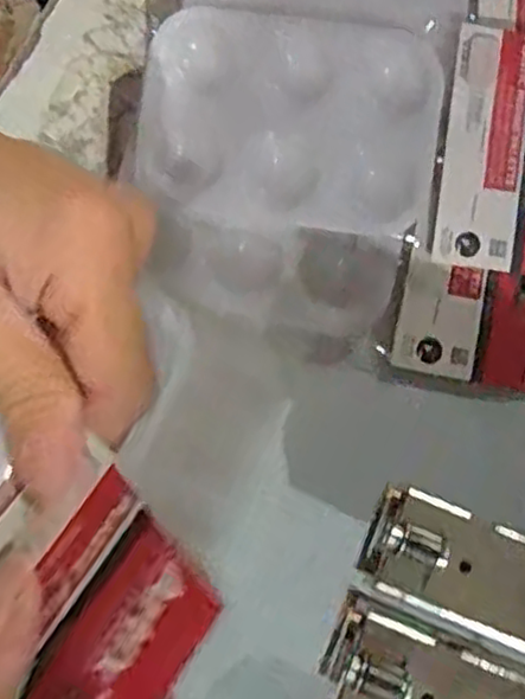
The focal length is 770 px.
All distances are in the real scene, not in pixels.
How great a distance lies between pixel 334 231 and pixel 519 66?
104 mm

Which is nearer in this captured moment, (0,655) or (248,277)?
(0,655)

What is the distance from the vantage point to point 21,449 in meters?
0.20

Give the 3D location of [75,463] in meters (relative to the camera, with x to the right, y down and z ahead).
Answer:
(-0.044, 0.025, 0.202)

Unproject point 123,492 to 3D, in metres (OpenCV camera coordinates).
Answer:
(-0.030, 0.030, 0.191)

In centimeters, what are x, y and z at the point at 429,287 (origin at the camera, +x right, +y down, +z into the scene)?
(7.0, -2.6, 31.9)

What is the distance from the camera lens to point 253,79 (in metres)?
0.31

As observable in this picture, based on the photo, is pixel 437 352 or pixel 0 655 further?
pixel 437 352

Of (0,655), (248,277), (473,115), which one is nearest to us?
(0,655)

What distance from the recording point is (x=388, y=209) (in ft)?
1.04

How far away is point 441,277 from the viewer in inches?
12.49

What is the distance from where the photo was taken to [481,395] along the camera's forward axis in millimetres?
321

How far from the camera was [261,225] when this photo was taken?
1.074ft

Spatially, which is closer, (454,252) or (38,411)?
(38,411)

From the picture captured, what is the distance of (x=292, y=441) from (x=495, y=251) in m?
0.11

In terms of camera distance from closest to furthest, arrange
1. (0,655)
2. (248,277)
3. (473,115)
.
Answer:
(0,655), (473,115), (248,277)

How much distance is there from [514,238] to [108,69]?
20.9cm

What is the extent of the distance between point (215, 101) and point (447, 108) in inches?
3.86

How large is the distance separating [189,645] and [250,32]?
0.23m

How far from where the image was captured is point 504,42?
0.29 metres

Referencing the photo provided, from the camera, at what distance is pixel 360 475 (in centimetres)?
32.5

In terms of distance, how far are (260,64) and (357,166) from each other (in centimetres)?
5.9

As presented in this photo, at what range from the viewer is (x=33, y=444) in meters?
0.20
